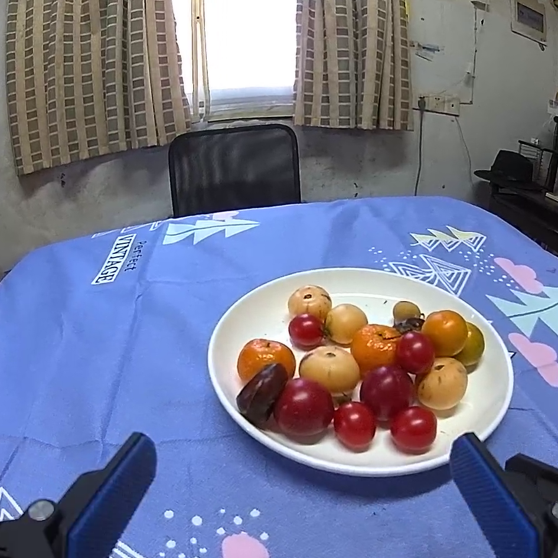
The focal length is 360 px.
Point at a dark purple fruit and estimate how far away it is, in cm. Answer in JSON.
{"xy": [257, 399], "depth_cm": 22.7}
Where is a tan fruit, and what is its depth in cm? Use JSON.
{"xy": [342, 322], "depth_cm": 32.3}
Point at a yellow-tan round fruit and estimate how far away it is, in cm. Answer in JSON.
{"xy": [441, 388], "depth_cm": 24.8}
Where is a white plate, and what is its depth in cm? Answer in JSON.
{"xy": [260, 314], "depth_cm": 35.3}
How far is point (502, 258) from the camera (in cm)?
49.0
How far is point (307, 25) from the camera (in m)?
0.922
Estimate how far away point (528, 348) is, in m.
0.335
